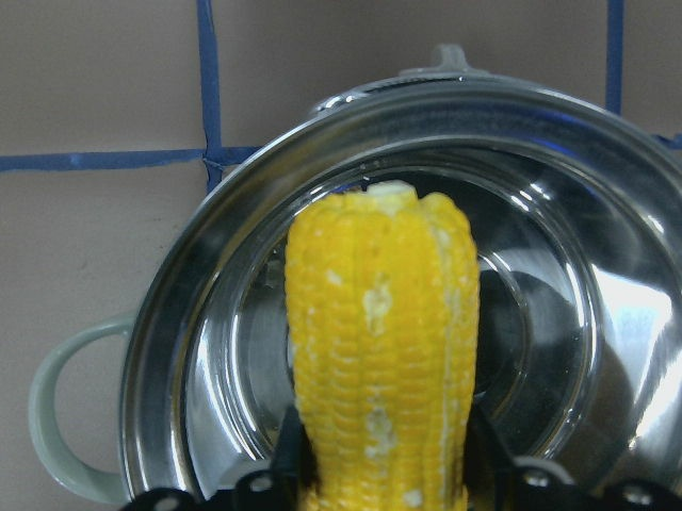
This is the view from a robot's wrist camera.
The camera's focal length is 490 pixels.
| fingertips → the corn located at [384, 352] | 4.6 cm |
